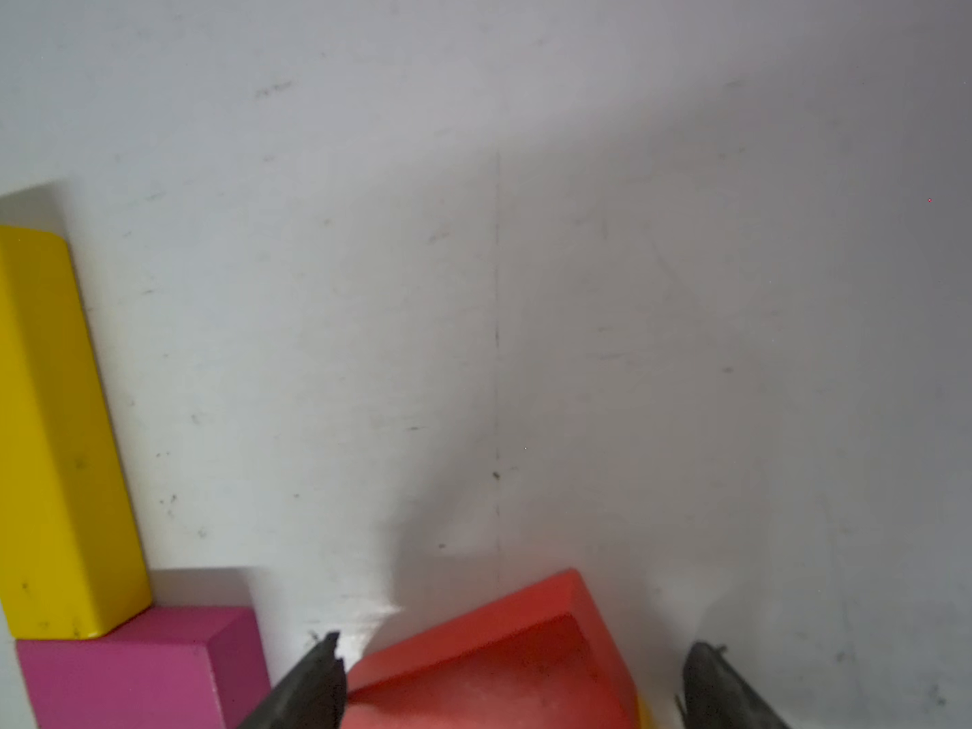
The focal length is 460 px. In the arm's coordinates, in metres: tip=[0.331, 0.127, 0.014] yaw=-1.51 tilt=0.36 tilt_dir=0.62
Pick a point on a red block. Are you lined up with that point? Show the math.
Red block: at (482, 701)
Going straight down, the gripper lands at: (522, 673)
Gap right in the picture: about -0.007 m
Gap up in the picture: about -0.003 m
Picture right, in the arm's axes = (cos(yaw), sin(yaw)) = (cos(-1.51), sin(-1.51)) = (0.061, -0.998)
Picture up, in the arm's axes = (-sin(yaw), cos(yaw)) = (0.998, 0.061)
Move = gap right * picture right + gap up * picture up = -0.007 * (0.061, -0.998) + (-0.003) * (0.998, 0.061) = (-0.003, 0.007) m
Goal = tip + move = (0.331, 0.127) + (-0.003, 0.007) = (0.328, 0.134) m
Distance to move = sqrt((-0.003)^2 + 0.007^2) = 0.008 m
Lined up (within 0.02 m)? 0.008 < 0.02, so yes
